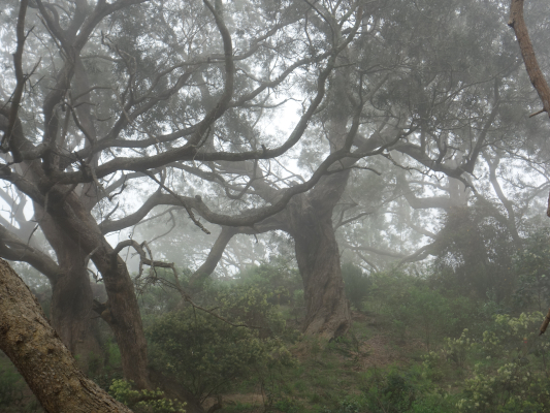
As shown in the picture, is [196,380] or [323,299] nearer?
[196,380]

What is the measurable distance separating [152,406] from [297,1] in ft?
31.4

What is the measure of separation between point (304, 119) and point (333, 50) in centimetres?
132

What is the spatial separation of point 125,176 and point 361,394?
6.84 m

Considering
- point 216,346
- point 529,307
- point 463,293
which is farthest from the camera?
point 463,293

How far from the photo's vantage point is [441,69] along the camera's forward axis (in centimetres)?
956

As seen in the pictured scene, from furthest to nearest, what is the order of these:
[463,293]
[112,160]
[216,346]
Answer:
[463,293], [112,160], [216,346]

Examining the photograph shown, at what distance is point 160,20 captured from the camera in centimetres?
1105

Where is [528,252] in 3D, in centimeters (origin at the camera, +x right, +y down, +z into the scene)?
(492, 89, 823)

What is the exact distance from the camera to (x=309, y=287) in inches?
404

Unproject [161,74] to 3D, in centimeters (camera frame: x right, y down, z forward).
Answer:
(-229, -265, 841)

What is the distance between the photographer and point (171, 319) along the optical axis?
19.6 feet

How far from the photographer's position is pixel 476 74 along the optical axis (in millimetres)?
10004

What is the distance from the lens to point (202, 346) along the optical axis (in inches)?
228

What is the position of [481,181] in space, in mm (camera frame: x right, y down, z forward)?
(8742, -1071, 17947)

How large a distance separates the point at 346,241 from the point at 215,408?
1529 centimetres

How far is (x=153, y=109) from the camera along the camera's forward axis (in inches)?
381

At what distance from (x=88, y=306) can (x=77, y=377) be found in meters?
6.77

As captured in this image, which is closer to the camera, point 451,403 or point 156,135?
point 451,403

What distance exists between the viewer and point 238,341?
5.97 meters

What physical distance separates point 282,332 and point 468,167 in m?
5.47

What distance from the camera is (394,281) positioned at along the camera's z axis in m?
11.2

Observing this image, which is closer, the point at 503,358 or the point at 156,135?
the point at 503,358
